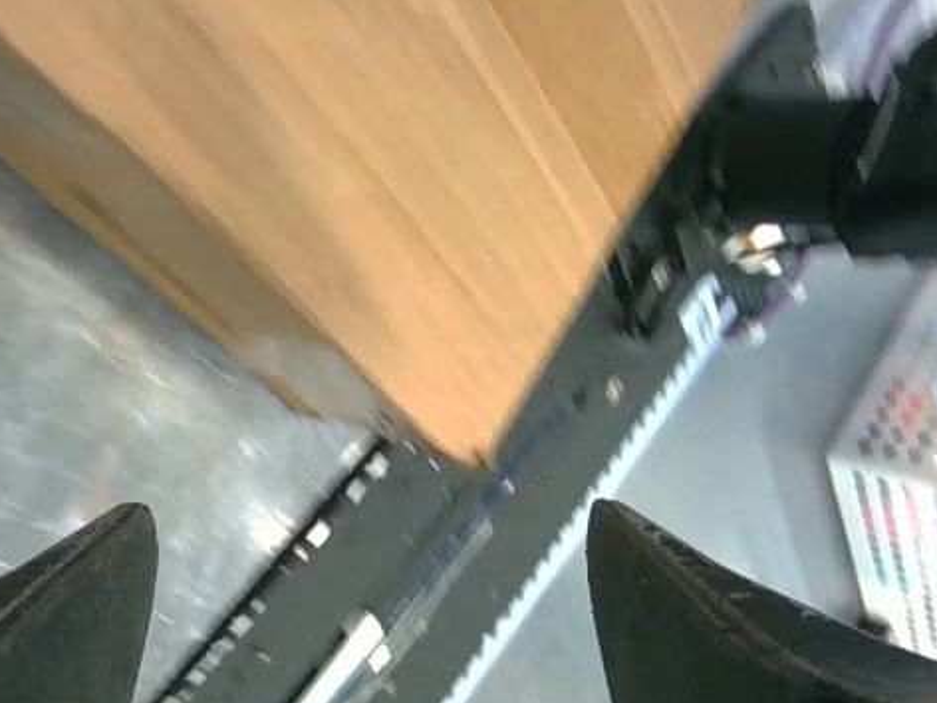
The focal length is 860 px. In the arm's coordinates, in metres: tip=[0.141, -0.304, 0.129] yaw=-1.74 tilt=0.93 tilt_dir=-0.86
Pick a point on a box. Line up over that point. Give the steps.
Box: at (344, 118)
Going straight down, the gripper lands at: (87, 406)
Error right in the picture ≈ 0.028 m
Error up in the picture ≈ 0.071 m
Picture right, in the arm's axes = (cos(yaw), sin(yaw)) = (cos(-1.74), sin(-1.74)) = (-0.168, -0.986)
Picture up, in the arm's axes = (-sin(yaw), cos(yaw)) = (0.986, -0.168)
Move = error right × picture right + error up × picture up = 0.028 × (-0.168, -0.986) + 0.071 × (0.986, -0.168) = (0.065, -0.040) m
New position = tip + move = (0.141, -0.304) + (0.065, -0.040) = (0.206, -0.344) m
Distance to move = √(0.065² + (-0.040)²) = 0.076 m
Lined up before moving (within 0.02 m)? 0.076 ≥ 0.02, so no
